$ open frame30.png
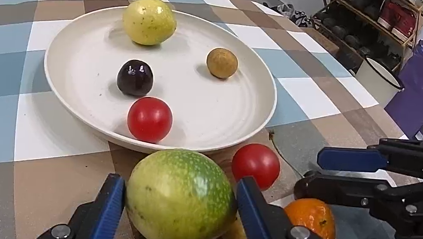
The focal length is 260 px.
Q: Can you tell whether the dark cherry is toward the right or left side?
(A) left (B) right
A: A
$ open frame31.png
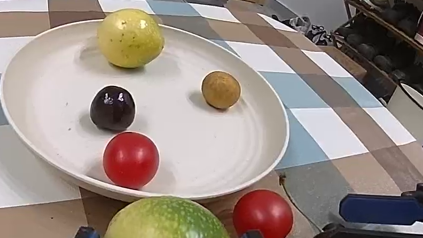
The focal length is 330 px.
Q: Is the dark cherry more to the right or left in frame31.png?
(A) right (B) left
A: B
